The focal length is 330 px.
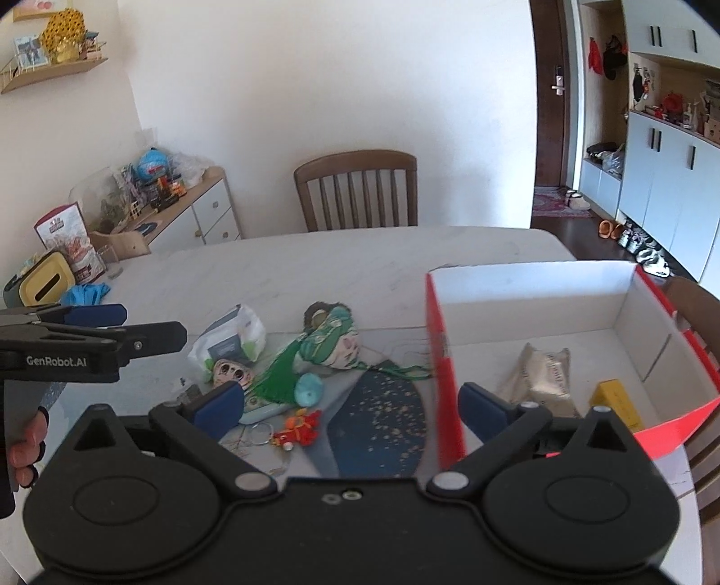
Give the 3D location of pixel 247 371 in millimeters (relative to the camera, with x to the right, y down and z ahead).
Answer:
(-126, 77, 381)

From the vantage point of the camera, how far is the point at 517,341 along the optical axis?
384 millimetres

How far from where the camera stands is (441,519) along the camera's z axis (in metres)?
0.047

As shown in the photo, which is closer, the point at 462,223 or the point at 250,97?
the point at 250,97

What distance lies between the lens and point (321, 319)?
449 millimetres

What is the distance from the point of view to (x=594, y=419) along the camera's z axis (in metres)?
0.071

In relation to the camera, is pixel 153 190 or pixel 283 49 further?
pixel 153 190

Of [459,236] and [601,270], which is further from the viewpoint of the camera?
[459,236]

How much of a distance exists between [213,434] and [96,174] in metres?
1.193

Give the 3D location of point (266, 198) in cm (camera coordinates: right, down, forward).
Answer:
(-36.6, -45.8, 133.1)

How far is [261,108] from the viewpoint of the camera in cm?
108.7

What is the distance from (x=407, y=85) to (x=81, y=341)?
4.119ft

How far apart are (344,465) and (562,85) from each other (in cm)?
325.8

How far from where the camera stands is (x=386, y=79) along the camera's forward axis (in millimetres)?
1005

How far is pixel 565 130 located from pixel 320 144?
2.513 m

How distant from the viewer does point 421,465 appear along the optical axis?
0.946 ft

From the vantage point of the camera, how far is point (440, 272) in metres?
0.338
